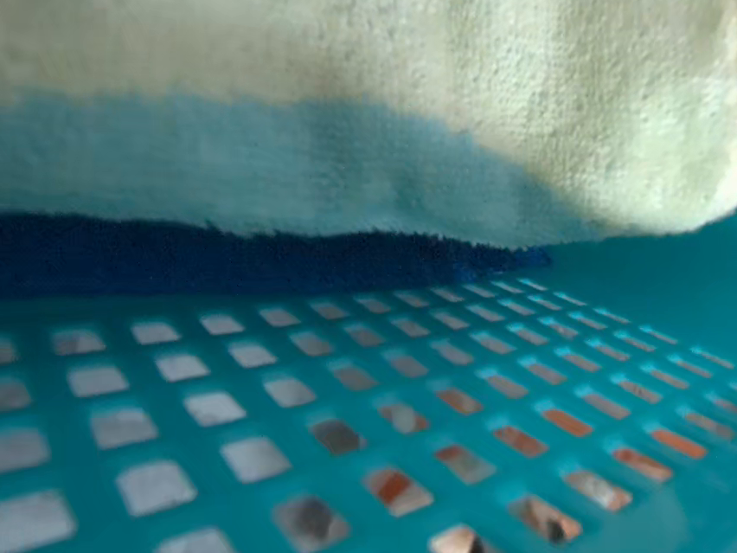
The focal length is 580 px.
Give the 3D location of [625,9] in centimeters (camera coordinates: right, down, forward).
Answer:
(5.3, -5.2, 10.8)

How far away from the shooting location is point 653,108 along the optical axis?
113 millimetres

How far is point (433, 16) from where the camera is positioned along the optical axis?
0.338 ft

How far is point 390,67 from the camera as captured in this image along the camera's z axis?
0.339 feet

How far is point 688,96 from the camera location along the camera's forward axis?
11.2 centimetres

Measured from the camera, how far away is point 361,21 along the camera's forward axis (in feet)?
0.326

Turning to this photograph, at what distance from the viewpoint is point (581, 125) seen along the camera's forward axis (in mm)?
115

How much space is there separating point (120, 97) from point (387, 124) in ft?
0.132

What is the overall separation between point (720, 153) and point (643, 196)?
0.020 meters

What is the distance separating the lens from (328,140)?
0.106 m

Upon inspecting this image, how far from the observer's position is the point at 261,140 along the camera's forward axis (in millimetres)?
103

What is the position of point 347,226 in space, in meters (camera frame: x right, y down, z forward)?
(-0.003, -0.009, 0.116)

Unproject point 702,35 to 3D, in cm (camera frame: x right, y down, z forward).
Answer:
(7.1, -4.8, 10.8)

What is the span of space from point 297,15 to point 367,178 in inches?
1.14

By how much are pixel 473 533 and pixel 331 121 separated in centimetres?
6.6

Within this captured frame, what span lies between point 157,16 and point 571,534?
0.091 metres

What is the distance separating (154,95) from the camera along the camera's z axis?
0.094 metres
